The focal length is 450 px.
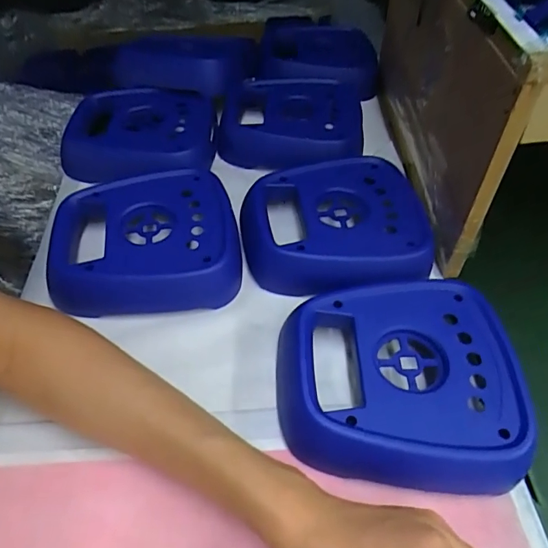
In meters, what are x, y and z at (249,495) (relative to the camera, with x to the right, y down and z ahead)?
(-0.014, 0.129, 0.260)

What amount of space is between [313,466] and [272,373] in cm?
7.9

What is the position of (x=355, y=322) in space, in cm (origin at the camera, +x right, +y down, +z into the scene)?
(6.5, 3.9, 35.4)

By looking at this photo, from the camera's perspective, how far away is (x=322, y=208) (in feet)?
1.486

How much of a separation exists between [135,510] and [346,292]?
0.723 ft

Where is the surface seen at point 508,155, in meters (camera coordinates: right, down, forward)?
(0.176, -0.089, 0.335)

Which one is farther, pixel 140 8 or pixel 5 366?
pixel 140 8

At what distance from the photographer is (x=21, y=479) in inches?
12.21

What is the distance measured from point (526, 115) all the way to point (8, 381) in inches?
15.72

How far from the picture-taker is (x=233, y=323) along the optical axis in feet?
1.300

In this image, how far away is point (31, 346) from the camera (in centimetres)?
29.8

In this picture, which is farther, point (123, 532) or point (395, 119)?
point (395, 119)

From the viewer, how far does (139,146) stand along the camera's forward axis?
498 millimetres

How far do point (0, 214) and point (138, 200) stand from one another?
825 millimetres

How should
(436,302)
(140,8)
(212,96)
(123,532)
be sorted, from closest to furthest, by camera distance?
(123,532) → (436,302) → (212,96) → (140,8)

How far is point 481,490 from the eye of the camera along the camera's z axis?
29.7 cm

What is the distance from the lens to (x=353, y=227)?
1.408 ft

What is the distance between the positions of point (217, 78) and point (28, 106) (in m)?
0.515

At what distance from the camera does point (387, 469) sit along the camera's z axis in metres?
0.296

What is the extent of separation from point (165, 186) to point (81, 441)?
25.2cm

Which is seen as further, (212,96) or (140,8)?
(140,8)

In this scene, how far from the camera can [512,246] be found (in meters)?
0.434

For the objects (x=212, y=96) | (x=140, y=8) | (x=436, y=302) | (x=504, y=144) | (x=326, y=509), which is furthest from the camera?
(x=140, y=8)
